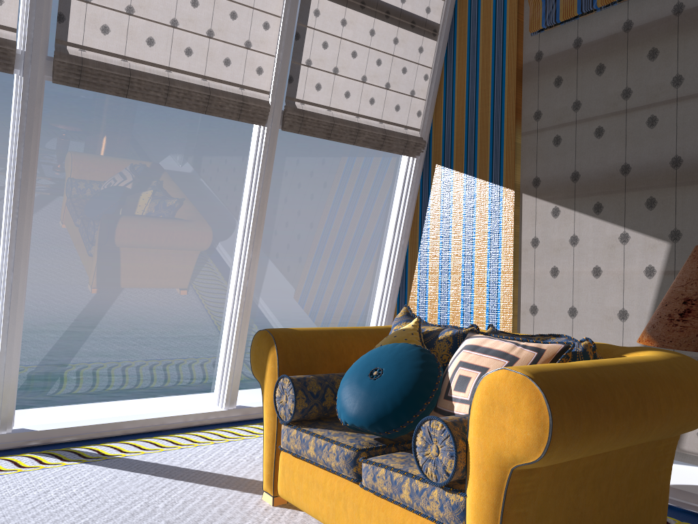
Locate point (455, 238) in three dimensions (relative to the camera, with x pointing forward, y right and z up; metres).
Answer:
(4.83, 0.75, 0.24)

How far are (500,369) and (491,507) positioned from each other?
0.40 m

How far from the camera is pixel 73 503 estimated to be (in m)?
2.79

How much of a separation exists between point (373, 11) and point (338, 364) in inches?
112

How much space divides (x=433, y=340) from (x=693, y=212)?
1.80m

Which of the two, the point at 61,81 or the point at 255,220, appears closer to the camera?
the point at 61,81

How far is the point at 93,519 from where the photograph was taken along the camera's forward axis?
8.57ft

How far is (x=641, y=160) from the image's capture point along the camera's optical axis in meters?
3.68

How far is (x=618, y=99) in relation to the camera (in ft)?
12.5

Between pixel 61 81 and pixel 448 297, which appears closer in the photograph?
pixel 61 81

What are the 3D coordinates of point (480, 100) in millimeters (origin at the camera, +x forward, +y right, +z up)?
(4682, 920, 1298)

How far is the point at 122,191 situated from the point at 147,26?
22935 mm

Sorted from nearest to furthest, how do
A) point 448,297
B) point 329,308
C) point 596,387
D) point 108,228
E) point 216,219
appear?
1. point 596,387
2. point 448,297
3. point 108,228
4. point 216,219
5. point 329,308

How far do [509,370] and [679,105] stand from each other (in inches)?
102

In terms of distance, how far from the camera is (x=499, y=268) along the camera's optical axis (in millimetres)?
4463

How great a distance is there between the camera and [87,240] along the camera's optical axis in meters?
24.0

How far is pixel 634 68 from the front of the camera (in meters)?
3.74

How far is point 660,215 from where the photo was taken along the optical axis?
3573mm

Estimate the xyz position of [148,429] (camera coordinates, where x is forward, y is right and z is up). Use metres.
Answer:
(4.18, -1.48, -1.11)

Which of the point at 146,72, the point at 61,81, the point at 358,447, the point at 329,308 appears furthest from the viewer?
the point at 329,308

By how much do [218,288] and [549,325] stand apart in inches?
950

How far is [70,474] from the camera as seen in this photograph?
3.21 metres
